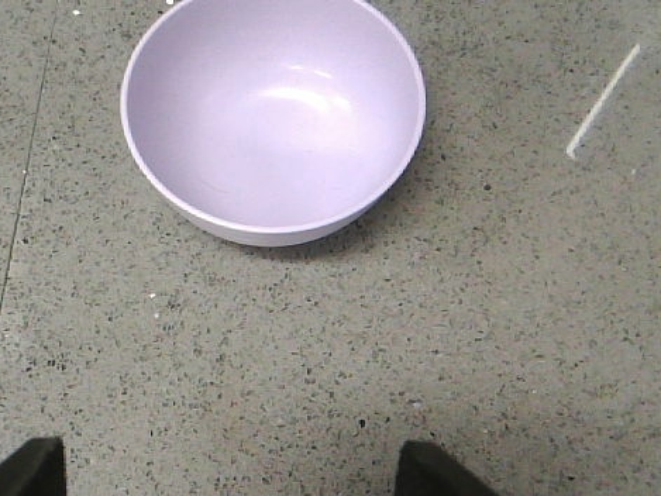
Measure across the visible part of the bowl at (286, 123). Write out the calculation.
Physical span ≈ 13.0 cm
Edge pixels: (123, 123), (423, 123)
Span in the image = 423 - 123 = 300 px
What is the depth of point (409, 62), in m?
0.313
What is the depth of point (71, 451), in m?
0.317
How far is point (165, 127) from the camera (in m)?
0.335
